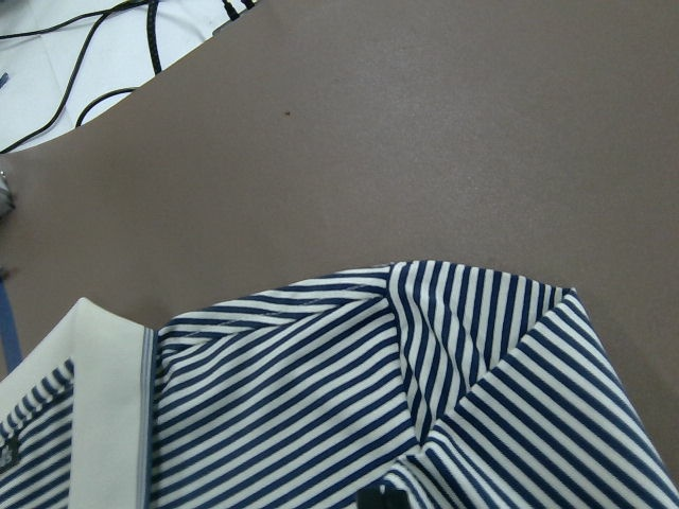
Question: What's the distance to the spot at (x=92, y=31) from the camera position in m? Use a full sentence.
Answer: From where the picture was taken, the spot at (x=92, y=31) is about 0.483 metres away.

Question: What's the depth of the spot at (x=115, y=165) in this frame in m? Use a full sentence.
Answer: From the viewpoint of this photo, the spot at (x=115, y=165) is 0.276 metres away.

Question: Which sits closer to the camera, the spot at (x=439, y=17) or the spot at (x=202, y=29), in this frame? Use a full sentence.
Answer: Between the spot at (x=202, y=29) and the spot at (x=439, y=17), the nearer to the camera turns out to be the spot at (x=439, y=17).

Question: So how far is the spot at (x=632, y=233) from the spot at (x=115, y=165) in m? Use a full sentence.
Answer: The actual distance between the spot at (x=632, y=233) and the spot at (x=115, y=165) is close to 0.259 metres.

Question: From this vantage point, how far off is the spot at (x=357, y=247) in m? Use a full sentence.
Answer: Looking through the camera, the spot at (x=357, y=247) is about 0.222 metres away.

Question: In this picture, how far from the camera is the spot at (x=497, y=245) in m? Use a full sentence.
Answer: Along the camera's viewing axis, the spot at (x=497, y=245) is 0.205 metres out.

Question: Estimate the distance from the camera to the spot at (x=632, y=233). Answer in m. Use a full sentence.
Answer: From the look of it, the spot at (x=632, y=233) is 0.191 metres from the camera.

Question: Compute the norm of the vector from the spot at (x=357, y=247) to the spot at (x=92, y=31). Answer in m. Use a full sentence.
Answer: The spot at (x=357, y=247) and the spot at (x=92, y=31) are 0.423 metres apart.

